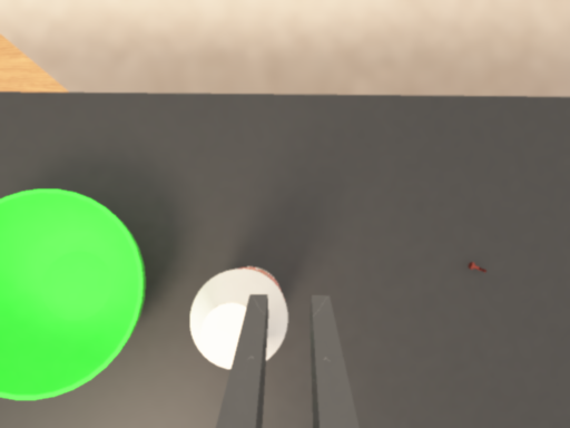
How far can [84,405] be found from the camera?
0.309 m

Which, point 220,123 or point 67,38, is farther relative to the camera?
point 67,38

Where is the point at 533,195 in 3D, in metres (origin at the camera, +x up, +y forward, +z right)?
(0.019, 0.355, 0.258)

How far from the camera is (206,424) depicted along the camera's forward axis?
311 millimetres

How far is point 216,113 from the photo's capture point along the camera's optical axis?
13.89 inches

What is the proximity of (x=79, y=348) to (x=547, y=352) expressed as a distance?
0.438 meters

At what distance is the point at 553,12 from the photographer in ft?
2.187

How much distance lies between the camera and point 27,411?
0.306m

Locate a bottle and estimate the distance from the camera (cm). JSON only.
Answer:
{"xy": [232, 313], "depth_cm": 17.4}

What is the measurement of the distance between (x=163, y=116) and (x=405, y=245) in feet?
0.913

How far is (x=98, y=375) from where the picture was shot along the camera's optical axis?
0.313 meters

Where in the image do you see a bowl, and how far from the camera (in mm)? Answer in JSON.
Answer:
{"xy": [62, 291], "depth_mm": 318}

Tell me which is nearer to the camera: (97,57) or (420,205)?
(420,205)

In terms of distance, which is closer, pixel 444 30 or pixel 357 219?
pixel 357 219

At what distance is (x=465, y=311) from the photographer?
0.335 metres

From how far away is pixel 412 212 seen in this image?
0.347 metres

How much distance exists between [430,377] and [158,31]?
0.767 meters

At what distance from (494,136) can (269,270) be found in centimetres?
27.5

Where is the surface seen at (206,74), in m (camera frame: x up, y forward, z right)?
(0.354, 0.868, -0.199)

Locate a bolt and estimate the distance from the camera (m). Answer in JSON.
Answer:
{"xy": [473, 265], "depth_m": 0.334}
